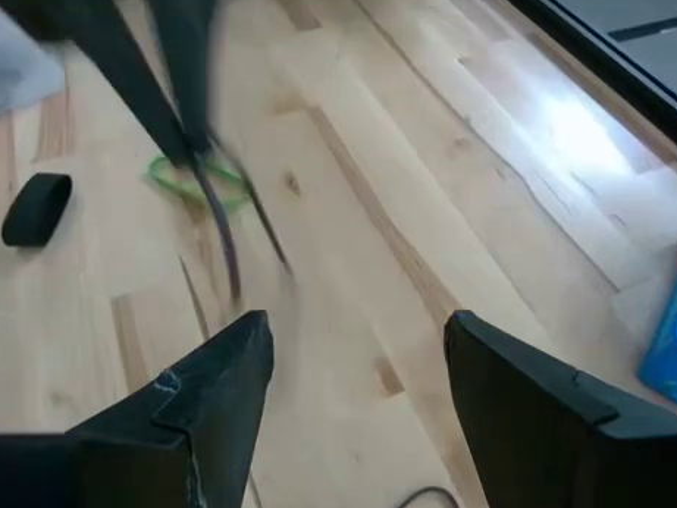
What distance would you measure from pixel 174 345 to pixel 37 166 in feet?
0.575

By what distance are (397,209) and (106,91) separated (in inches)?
9.71

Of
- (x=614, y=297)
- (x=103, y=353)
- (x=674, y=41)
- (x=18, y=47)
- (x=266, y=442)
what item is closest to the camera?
(x=266, y=442)

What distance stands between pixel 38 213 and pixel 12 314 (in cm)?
6.1

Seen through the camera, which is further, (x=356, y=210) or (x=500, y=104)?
(x=500, y=104)

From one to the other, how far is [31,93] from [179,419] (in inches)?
15.19

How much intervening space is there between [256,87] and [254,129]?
49 mm

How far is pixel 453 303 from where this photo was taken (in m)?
0.275

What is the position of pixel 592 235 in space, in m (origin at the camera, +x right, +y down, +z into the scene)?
(0.160, -0.012, 0.305)

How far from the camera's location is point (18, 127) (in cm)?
34.1

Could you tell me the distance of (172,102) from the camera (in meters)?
0.128

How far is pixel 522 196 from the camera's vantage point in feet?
1.057

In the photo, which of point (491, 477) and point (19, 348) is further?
point (19, 348)

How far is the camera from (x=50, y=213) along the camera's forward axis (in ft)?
0.937

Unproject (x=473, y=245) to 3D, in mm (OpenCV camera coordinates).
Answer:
(83, -5, 297)

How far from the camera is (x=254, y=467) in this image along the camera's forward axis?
0.221m

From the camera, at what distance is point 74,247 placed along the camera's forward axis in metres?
0.284

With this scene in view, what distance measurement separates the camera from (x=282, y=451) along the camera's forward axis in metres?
0.226

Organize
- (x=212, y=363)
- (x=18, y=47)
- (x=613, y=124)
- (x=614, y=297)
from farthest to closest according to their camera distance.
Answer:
1. (x=613, y=124)
2. (x=18, y=47)
3. (x=614, y=297)
4. (x=212, y=363)

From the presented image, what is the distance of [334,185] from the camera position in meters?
0.320

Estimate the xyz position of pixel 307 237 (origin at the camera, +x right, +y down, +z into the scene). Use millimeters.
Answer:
(-19, -11, 296)

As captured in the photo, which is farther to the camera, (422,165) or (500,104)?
(500,104)

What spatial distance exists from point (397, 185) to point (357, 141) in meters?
0.049
